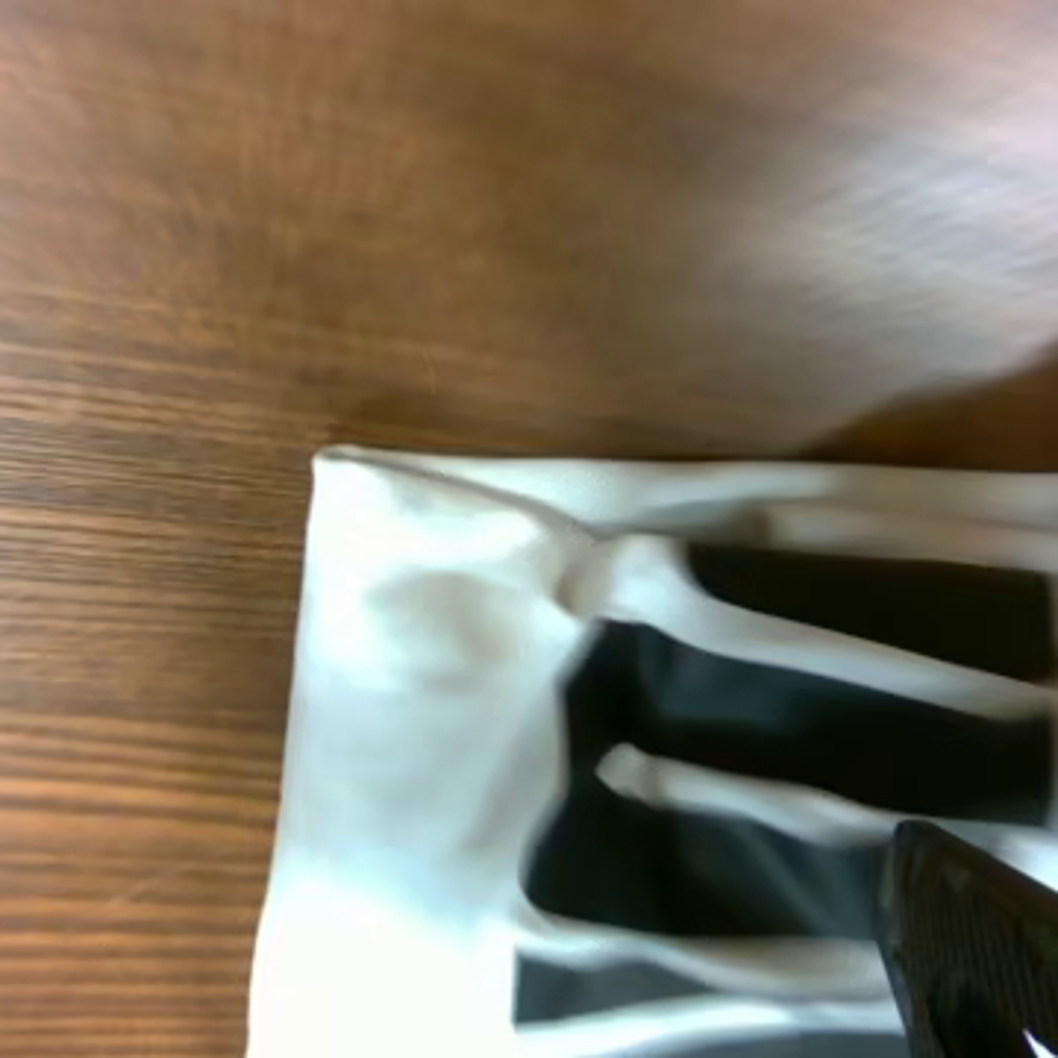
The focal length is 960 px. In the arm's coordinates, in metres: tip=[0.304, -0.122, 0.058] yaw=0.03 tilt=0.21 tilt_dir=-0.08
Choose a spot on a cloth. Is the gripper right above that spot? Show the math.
Cloth: at (662, 671)
Where the gripper would land: (346, 611)
Offset right in the image ≈ 0.047 m
Offset up in the image ≈ -0.011 m
Image right, in the arm's axes = (cos(yaw), sin(yaw)) = (cos(0.03), sin(0.03)) = (1.000, 0.030)
Image up, in the arm's axes = (-sin(yaw), cos(yaw)) = (-0.030, 1.000)
Move = offset right · image right + offset up · image up = 0.047 · (1.000, 0.030) + (-0.011) · (-0.030, 1.000) = (0.047, -0.010) m
Goal = tip + move = (0.304, -0.122) + (0.047, -0.010) = (0.351, -0.132) m
Distance to move = √(0.047² + (-0.010)²) = 0.048 m
Lined up (within 0.02 m)? 0.048 ≥ 0.02, so no
